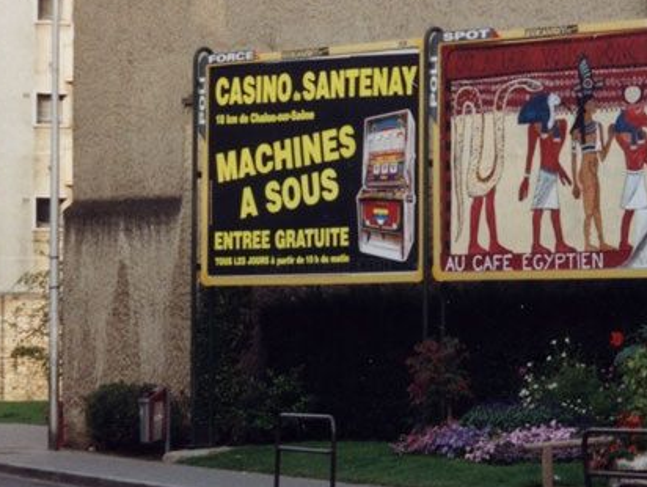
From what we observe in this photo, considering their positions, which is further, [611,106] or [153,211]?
[153,211]

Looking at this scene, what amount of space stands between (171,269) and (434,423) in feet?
20.4

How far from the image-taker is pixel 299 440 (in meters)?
34.9

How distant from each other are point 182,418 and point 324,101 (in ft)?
18.0

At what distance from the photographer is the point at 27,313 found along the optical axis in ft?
213

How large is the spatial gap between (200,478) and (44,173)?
42.1 m

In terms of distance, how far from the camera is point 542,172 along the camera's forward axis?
31.4 meters

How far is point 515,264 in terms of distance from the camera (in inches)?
1248

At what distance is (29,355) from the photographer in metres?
56.1

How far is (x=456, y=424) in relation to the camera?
31.4 metres

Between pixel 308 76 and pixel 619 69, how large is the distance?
5163 mm

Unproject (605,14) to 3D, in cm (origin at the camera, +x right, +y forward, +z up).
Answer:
(384, 3265, 311)

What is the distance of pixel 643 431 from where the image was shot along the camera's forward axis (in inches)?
808

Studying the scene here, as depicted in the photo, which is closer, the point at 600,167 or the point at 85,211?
the point at 600,167

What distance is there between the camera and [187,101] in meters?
36.9

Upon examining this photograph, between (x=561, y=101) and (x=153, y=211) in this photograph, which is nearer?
(x=561, y=101)

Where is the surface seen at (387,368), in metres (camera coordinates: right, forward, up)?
(0.91, 34.37, -1.78)

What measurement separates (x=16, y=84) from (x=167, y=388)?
37.5 m

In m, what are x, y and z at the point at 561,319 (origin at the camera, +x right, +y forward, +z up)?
(3.20, 32.40, -1.03)

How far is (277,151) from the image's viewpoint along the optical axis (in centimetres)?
3426

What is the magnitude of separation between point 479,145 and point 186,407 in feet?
22.2
